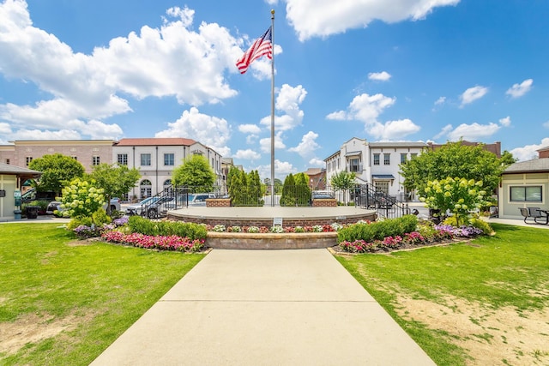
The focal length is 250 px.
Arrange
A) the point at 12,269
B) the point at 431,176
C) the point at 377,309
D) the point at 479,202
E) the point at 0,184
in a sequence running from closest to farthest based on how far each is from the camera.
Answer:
the point at 377,309 < the point at 12,269 < the point at 479,202 < the point at 431,176 < the point at 0,184

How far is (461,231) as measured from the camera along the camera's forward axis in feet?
33.7

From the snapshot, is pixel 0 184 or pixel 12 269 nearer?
pixel 12 269

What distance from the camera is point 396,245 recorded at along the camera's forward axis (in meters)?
8.66

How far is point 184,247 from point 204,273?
2369 mm

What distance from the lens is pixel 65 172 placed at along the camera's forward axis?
2823 centimetres

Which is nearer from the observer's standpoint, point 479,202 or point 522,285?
point 522,285

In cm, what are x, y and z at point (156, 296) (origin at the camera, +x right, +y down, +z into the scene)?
(-226, 217, 488)

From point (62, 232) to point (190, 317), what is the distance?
11.6m

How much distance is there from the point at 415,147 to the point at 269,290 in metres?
38.2

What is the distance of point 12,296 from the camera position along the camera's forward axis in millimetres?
4926

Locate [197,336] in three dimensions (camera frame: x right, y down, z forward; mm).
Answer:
(-1062, 2124, 3514)

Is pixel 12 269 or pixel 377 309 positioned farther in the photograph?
pixel 12 269

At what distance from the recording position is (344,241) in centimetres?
843

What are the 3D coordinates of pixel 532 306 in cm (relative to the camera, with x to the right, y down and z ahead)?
(458, 219, 451)

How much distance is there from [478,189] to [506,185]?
9604mm

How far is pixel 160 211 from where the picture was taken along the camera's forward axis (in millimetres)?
16922

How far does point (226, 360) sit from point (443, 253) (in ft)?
26.4

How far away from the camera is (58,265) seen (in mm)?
6969

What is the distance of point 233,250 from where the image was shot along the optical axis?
336 inches

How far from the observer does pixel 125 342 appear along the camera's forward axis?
3.37 m

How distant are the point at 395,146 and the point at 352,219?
1188 inches

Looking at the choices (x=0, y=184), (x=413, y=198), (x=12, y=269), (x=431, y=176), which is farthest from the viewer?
(x=413, y=198)
